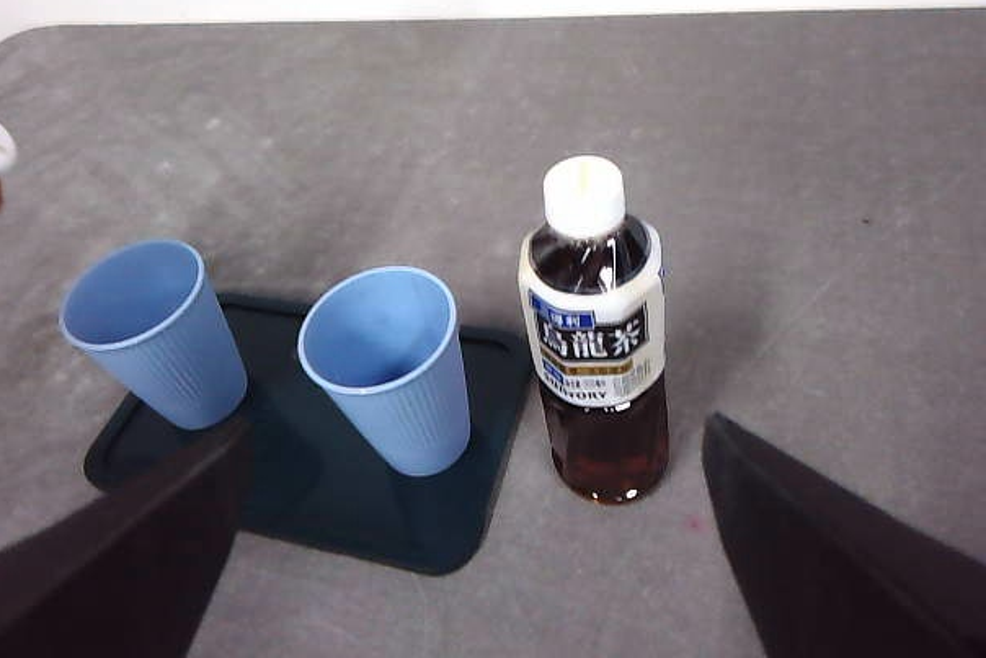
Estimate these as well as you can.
How far up or down in the gripper frame must the TCP shift to be aligned with the tray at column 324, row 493? Answer in centimetres.
Answer: down 20.8 cm
Do you know how far the fingertips are from the bottle at column 588, row 266? Answer in centimetres.
Answer: 16.9 cm
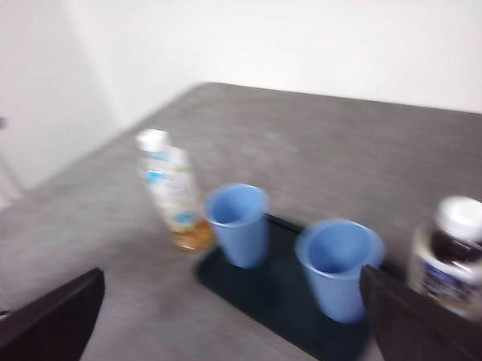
How far up or down in the gripper frame must the TCP shift to be aligned with the tray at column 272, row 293? Answer in centimetres.
Answer: down 23.6 cm
Do you know how far the fingertips are from the bottle at column 165, row 170? Answer in centimetres.
Answer: 38.8 cm
